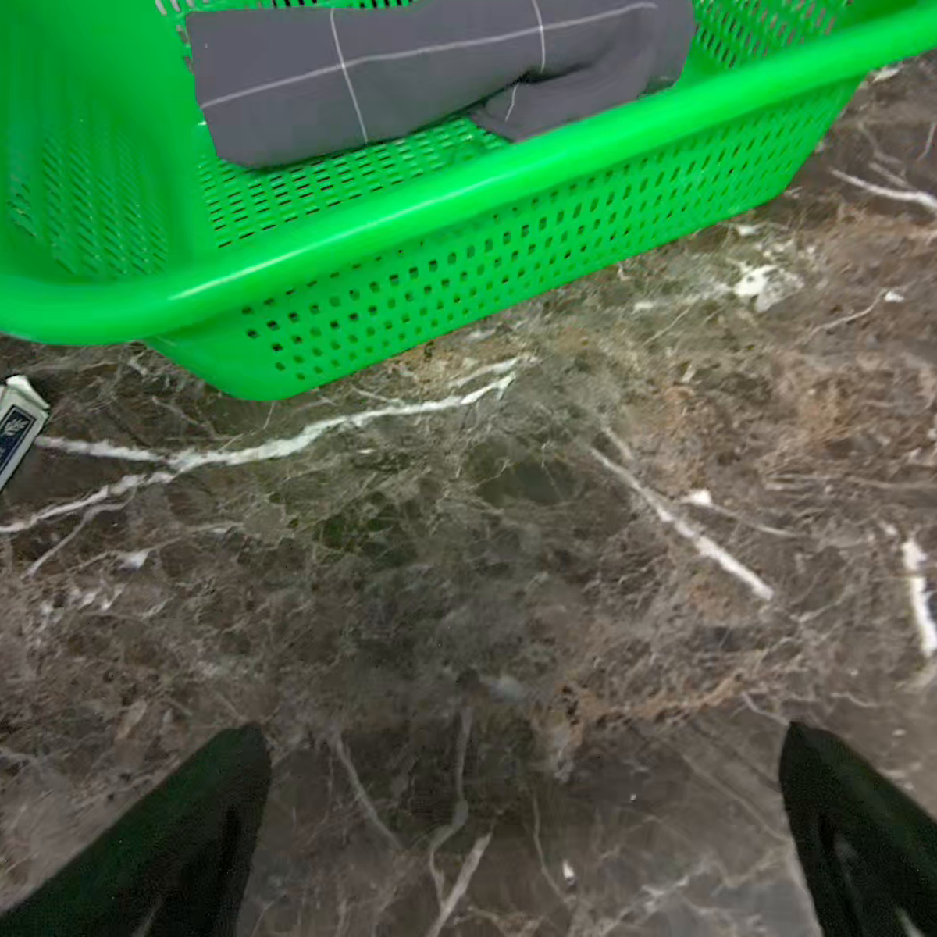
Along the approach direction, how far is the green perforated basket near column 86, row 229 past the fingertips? 15.2 centimeters
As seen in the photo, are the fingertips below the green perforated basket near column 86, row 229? yes
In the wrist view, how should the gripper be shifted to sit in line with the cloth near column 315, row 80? left 10.4 centimeters, up 12.6 centimeters
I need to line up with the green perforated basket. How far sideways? left 16.9 centimeters
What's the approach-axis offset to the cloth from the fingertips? 23.9 centimeters
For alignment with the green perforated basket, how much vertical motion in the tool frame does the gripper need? up 7.1 centimeters
